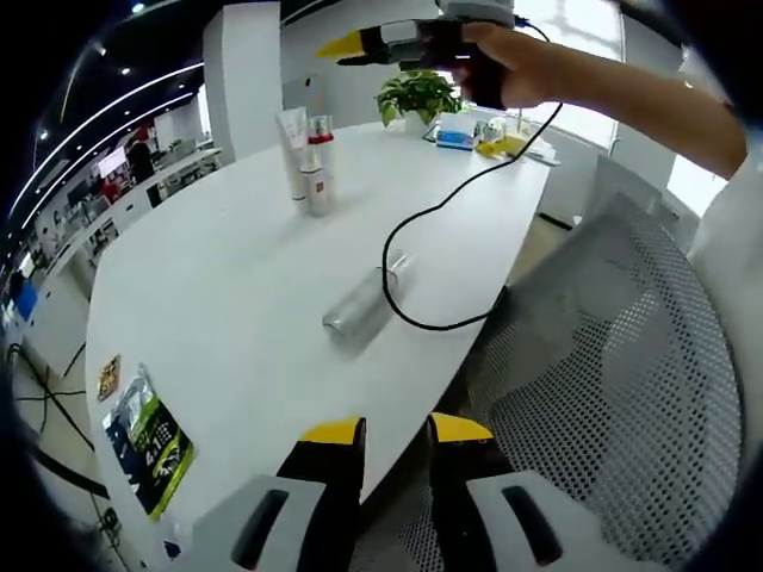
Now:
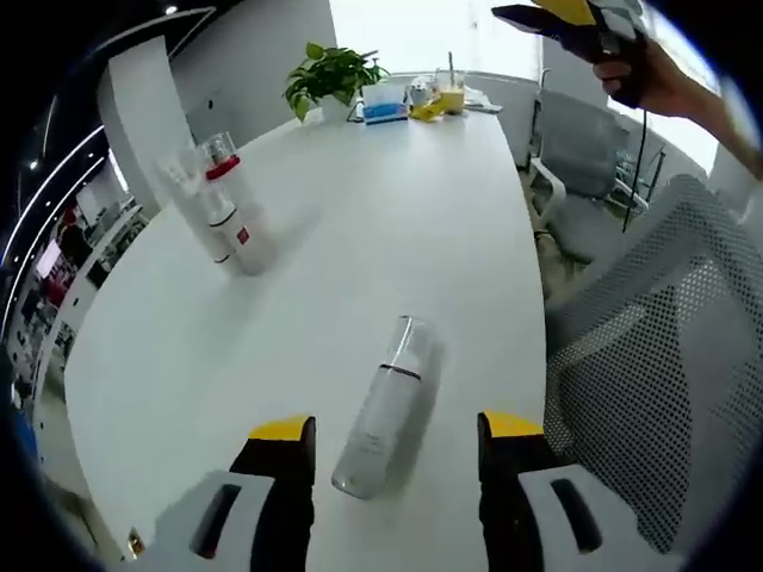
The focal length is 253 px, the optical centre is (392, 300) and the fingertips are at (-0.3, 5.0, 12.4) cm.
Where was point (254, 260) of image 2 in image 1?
[319, 207]
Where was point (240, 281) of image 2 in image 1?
[303, 218]
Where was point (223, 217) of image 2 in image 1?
[312, 169]
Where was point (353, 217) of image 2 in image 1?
[399, 202]
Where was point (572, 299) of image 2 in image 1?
[516, 284]
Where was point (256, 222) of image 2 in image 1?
[329, 183]
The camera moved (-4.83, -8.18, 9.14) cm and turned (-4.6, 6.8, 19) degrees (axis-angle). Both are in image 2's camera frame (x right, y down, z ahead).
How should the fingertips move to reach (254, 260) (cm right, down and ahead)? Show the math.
Match in image 1: (319, 207)
Lens distortion: too large to triangulate
Depth ≈ 25.0 cm
Right of the camera ≈ -15.4 cm
Down from the camera ≈ -4.5 cm
Offset = (right, down, depth) − fingertips = (-15.4, -4.5, 25.0) − (-0.3, 5.0, 12.4) = (-15.1, -9.5, 12.6) cm
Would closing now pinch that exact spot? no
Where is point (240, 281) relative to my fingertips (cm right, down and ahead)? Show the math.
Match in image 1: (303, 218)
Lens distortion: too large to triangulate
Depth ≈ 26.2 cm
Right of the camera ≈ -18.2 cm
Down from the camera ≈ -2.3 cm
Offset = (right, down, depth) − fingertips = (-18.2, -2.3, 26.2) − (-0.3, 5.0, 12.4) = (-17.9, -7.3, 13.8) cm
Would closing now pinch that exact spot? no
